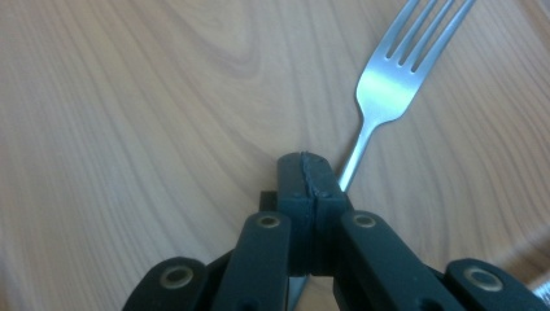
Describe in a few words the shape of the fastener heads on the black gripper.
Round, like small rings

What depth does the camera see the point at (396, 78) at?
approximately 12.0 cm

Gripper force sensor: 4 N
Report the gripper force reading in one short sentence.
The gripper force sensor reads 4 N.

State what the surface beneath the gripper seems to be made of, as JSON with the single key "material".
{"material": "wood or wood-look laminate"}

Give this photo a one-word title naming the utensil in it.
Fork

